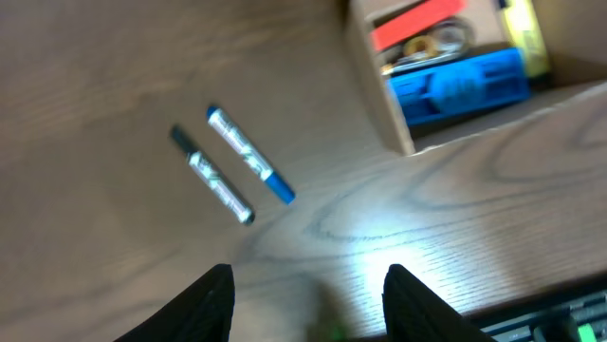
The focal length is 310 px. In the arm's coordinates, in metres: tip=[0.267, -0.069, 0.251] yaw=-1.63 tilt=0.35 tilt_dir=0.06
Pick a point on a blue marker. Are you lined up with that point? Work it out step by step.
Blue marker: at (220, 122)
Going straight down, the gripper lands at: (314, 176)
Offset right in the picture ≈ -0.105 m
Offset up in the picture ≈ 0.061 m
Picture right, in the arm's axes = (cos(yaw), sin(yaw)) = (cos(-1.63), sin(-1.63)) = (-0.059, -0.998)
Picture up, in the arm's axes = (-sin(yaw), cos(yaw)) = (0.998, -0.059)
Move = offset right * picture right + offset up * picture up = -0.105 * (-0.059, -0.998) + 0.061 * (0.998, -0.059) = (0.067, 0.101) m
Target = tip + move = (0.267, -0.069) + (0.067, 0.101) = (0.334, 0.032) m
Length of the move = sqrt(0.067^2 + 0.101^2) = 0.121 m
Lined up (within 0.02 m)? 0.121 >= 0.02, so no
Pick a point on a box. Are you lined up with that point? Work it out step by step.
Box: at (572, 20)
Going straight down, the gripper lands at: (314, 176)
Offset right in the picture ≈ 0.227 m
Offset up in the picture ≈ 0.153 m
Picture right, in the arm's axes = (cos(yaw), sin(yaw)) = (cos(-1.63), sin(-1.63)) = (-0.059, -0.998)
Picture up, in the arm's axes = (-sin(yaw), cos(yaw)) = (0.998, -0.059)
Move = offset right * picture right + offset up * picture up = 0.227 * (-0.059, -0.998) + 0.153 * (0.998, -0.059) = (0.139, -0.236) m
Target = tip + move = (0.267, -0.069) + (0.139, -0.236) = (0.406, -0.305) m
Length of the move = sqrt(0.139^2 + (-0.236)^2) = 0.274 m
Lined up (within 0.02 m)? 0.274 >= 0.02, so no
